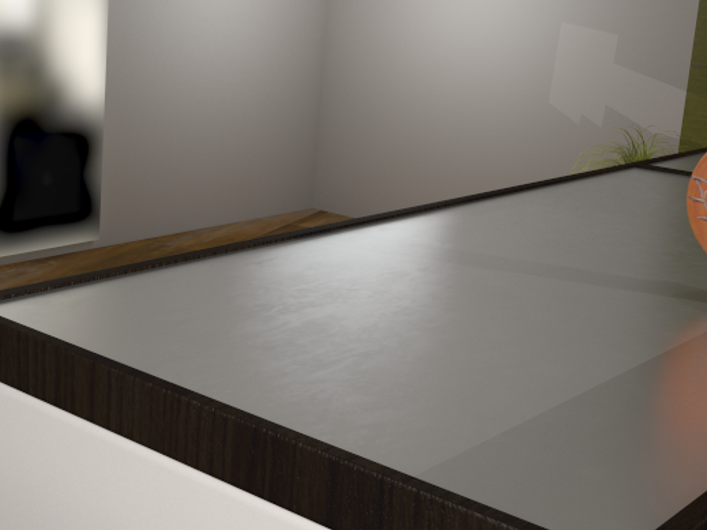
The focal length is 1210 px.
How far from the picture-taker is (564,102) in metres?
6.13

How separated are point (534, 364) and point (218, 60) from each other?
5384mm

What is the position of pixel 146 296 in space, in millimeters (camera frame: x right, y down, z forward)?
(-201, 31, 1164)

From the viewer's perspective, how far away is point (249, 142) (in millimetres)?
6601

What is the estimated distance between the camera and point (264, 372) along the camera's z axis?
0.98m

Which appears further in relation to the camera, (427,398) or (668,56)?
(668,56)

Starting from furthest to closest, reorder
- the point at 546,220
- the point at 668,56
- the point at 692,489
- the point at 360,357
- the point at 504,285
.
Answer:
the point at 668,56, the point at 546,220, the point at 504,285, the point at 360,357, the point at 692,489

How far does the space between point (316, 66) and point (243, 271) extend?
18.9 ft

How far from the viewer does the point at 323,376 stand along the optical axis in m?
0.99

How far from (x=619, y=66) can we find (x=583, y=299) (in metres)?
4.85

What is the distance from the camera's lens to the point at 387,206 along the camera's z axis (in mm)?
6868

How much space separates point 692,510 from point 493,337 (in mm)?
361

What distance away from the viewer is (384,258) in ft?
4.58

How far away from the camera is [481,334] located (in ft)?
3.74

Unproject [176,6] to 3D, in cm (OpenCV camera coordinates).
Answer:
(-88, -129, 592)

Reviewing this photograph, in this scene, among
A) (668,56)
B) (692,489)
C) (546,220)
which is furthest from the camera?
(668,56)

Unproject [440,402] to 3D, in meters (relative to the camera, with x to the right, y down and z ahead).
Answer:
(0.07, 0.11, 0.96)

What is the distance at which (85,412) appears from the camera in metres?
0.98

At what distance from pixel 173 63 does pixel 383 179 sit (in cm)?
147

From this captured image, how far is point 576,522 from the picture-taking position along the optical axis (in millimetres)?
774

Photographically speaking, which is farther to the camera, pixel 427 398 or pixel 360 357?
pixel 360 357

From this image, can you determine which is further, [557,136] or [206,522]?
[557,136]

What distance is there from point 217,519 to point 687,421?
0.37m
